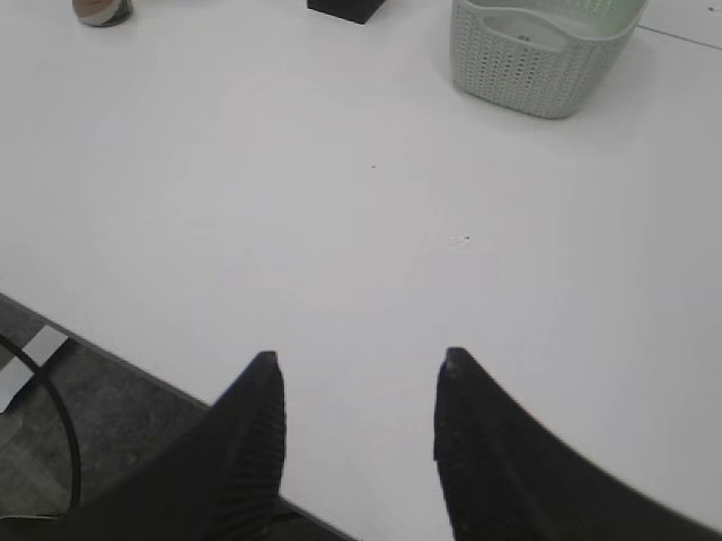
- Could you estimate how far the grey-green woven basket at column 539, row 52 is from the fingertips of the gripper?
- 40.5 cm
